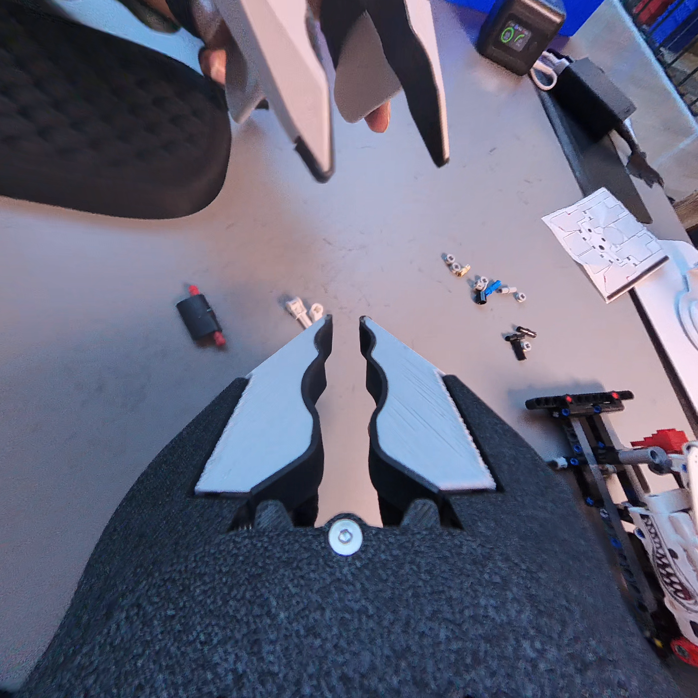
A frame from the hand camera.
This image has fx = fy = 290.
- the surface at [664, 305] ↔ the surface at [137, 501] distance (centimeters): 45
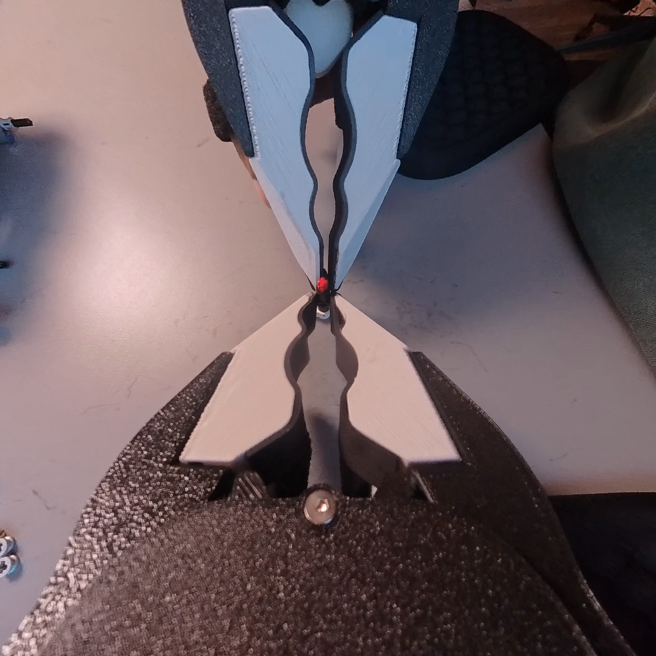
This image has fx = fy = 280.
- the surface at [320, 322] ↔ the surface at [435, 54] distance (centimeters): 13
